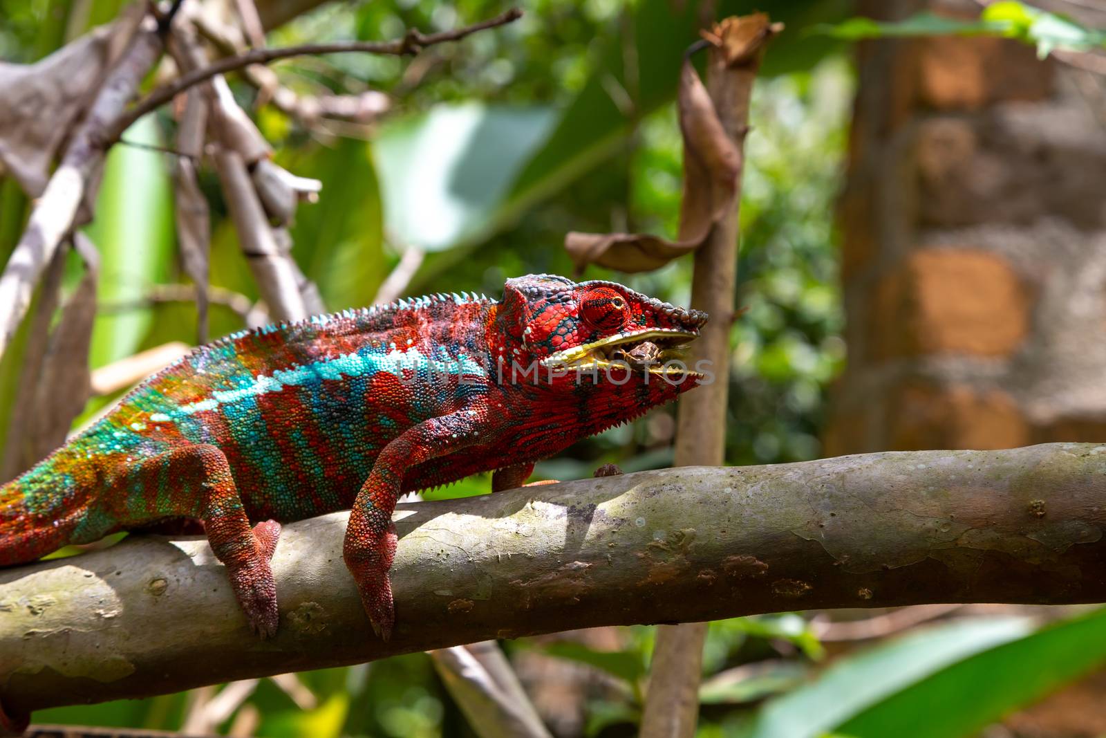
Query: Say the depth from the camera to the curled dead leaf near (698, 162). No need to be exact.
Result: around 18 in
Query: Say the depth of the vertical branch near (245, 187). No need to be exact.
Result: around 19 in
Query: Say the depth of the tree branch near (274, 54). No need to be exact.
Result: around 17 in
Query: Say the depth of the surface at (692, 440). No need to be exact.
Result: around 17 in
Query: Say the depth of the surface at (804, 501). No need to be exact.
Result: around 13 in
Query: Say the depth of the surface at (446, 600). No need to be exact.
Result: around 14 in
